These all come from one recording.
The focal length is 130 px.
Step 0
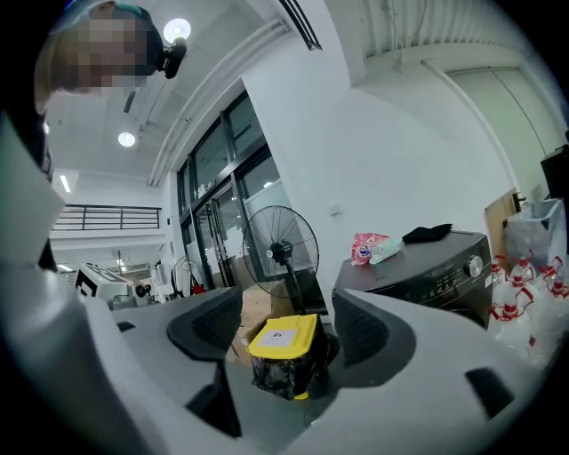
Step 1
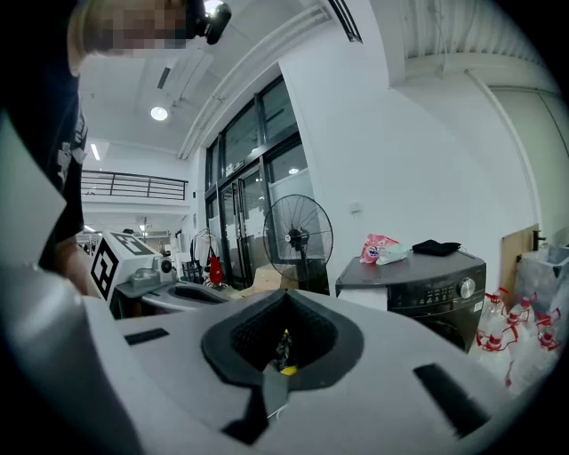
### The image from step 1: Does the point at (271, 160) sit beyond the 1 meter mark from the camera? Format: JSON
{"value": true}

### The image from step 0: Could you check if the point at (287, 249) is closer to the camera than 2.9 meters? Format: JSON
{"value": true}

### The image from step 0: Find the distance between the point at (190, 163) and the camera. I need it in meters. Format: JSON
{"value_m": 3.06}

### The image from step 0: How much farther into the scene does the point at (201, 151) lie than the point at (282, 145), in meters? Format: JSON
{"value_m": 1.47}

